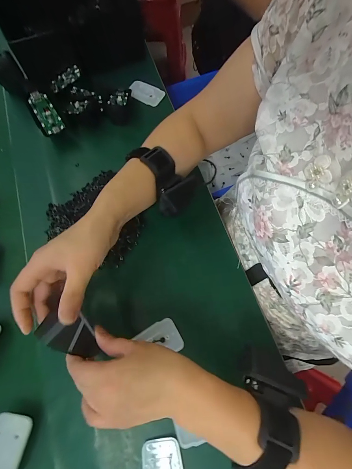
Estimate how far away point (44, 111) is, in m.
0.371
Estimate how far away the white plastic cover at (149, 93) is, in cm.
45.8
